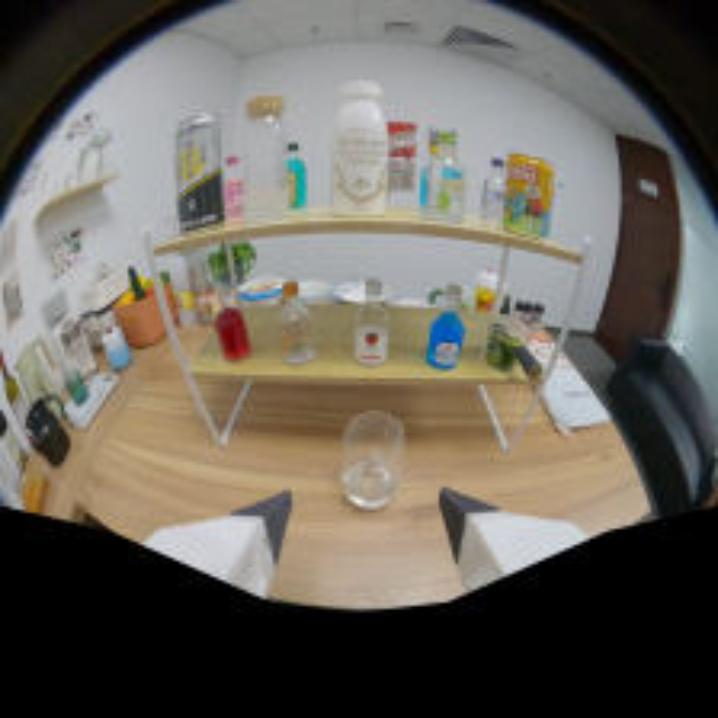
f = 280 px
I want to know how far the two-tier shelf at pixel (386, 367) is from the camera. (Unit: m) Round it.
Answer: About 0.33 meters.
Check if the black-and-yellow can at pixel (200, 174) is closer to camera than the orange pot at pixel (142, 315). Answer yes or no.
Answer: Yes.
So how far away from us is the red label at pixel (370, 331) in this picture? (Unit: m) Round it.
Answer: About 0.30 meters.
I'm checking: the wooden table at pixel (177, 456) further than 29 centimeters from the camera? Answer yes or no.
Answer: Yes.
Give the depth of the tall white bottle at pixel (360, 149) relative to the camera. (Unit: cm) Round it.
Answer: 19 centimeters.
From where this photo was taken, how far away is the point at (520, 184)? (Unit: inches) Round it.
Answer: The depth is 8 inches.
